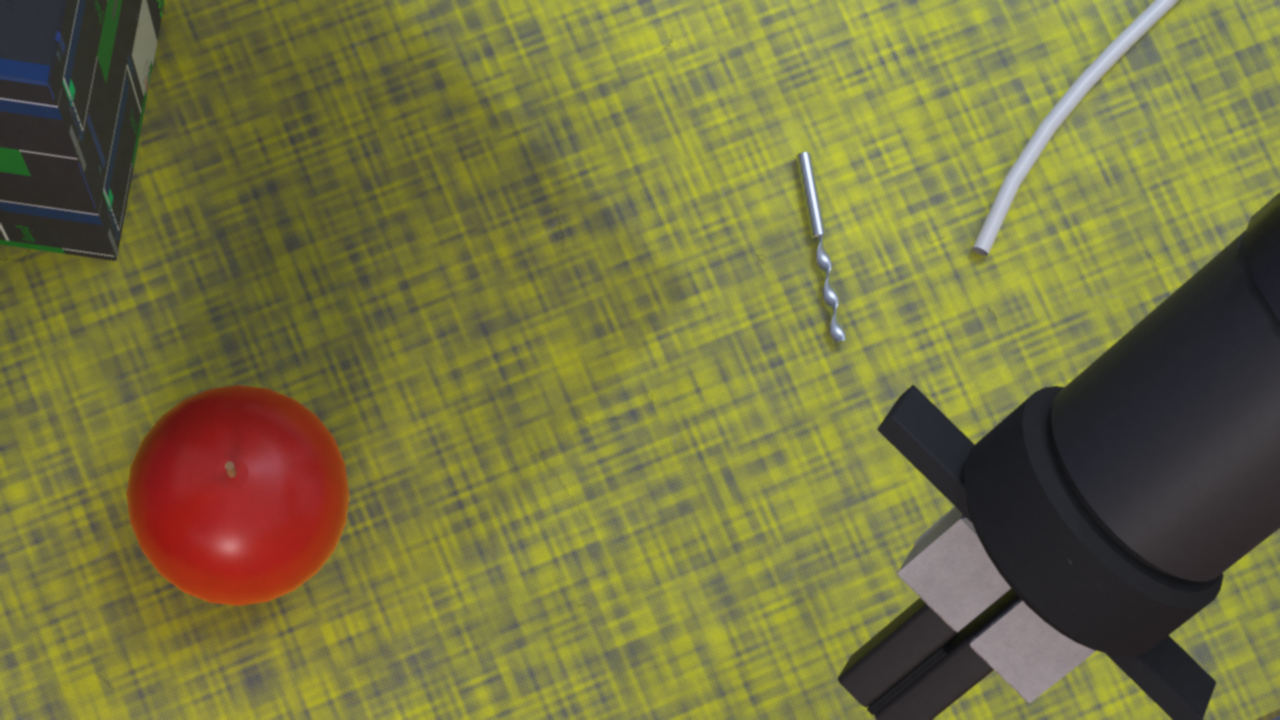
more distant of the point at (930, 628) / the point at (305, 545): point at (305, 545)
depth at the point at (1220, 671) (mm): 868
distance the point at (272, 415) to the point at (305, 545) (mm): 39
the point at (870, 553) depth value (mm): 869
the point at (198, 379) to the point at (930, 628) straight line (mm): 287
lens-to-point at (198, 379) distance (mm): 867
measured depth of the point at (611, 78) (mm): 903
